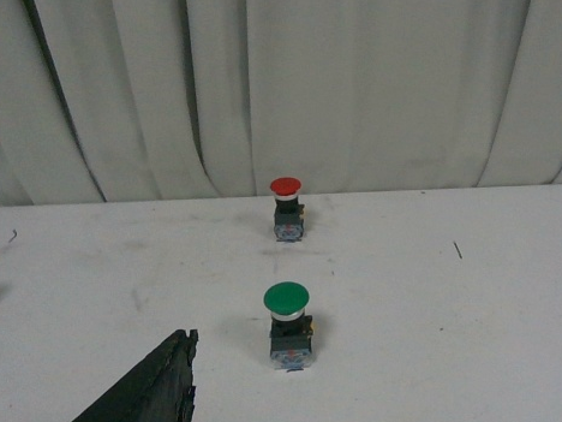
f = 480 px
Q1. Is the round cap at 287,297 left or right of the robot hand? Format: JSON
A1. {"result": "left"}

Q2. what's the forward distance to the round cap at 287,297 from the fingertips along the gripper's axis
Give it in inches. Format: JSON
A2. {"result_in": 9.5}

